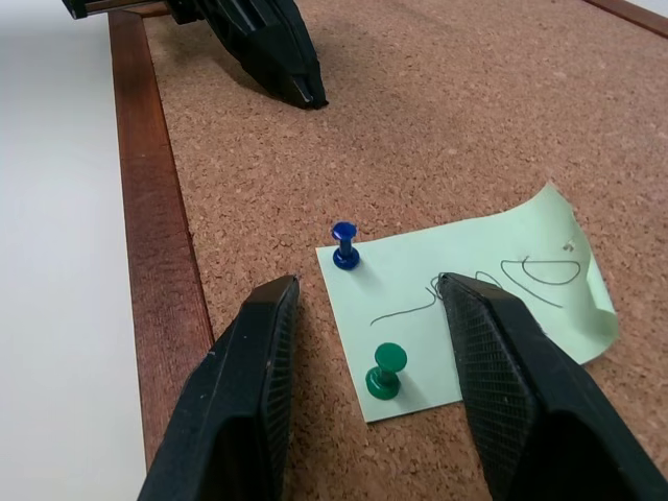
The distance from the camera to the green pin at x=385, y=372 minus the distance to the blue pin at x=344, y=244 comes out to -2.2 centimeters.
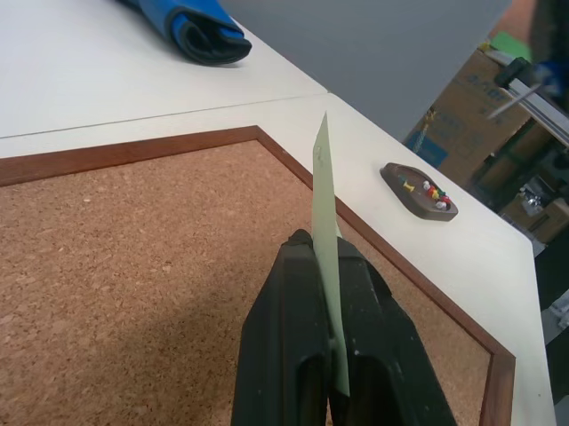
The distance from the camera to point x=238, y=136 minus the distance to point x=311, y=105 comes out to -19.9 centimeters.
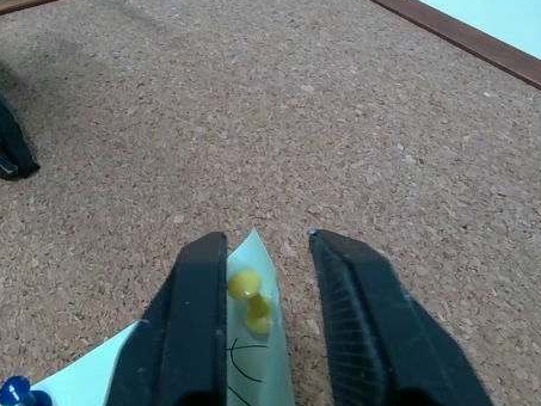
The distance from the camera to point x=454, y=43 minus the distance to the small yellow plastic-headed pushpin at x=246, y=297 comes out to 12.2 centimeters.
